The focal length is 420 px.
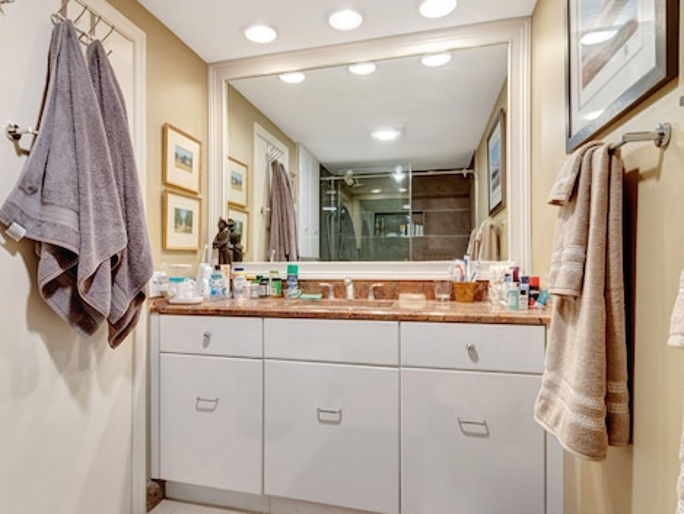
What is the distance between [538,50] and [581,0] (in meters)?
0.50

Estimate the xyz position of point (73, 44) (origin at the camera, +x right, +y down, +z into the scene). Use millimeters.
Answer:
(-874, -689, 1297)

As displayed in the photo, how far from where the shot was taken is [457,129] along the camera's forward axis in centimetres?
209

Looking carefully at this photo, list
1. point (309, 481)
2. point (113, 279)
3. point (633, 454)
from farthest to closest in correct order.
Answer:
point (309, 481) → point (113, 279) → point (633, 454)

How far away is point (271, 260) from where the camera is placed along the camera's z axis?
225 centimetres

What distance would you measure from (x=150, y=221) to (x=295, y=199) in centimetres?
75

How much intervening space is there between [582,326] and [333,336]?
0.84 metres

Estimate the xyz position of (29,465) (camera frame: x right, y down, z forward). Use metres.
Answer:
(-0.96, 0.63, 1.22)

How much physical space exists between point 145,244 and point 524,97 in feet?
5.66

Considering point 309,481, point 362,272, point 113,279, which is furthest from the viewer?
point 362,272

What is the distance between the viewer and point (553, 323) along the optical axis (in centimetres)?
121

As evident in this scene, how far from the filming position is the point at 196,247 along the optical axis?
6.85 ft

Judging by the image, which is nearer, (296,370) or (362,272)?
(296,370)

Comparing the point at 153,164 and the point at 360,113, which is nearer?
the point at 153,164

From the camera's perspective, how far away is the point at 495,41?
1954 mm

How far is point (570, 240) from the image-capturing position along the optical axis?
1.09 meters

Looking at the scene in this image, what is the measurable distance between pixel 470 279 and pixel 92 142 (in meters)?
1.62

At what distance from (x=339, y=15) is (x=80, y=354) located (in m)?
1.72

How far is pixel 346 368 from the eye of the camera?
5.23 ft

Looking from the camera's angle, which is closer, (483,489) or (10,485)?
(10,485)

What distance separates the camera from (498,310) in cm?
164

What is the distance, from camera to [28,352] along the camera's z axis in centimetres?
122

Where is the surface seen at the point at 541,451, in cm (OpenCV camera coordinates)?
(68, 67, 148)
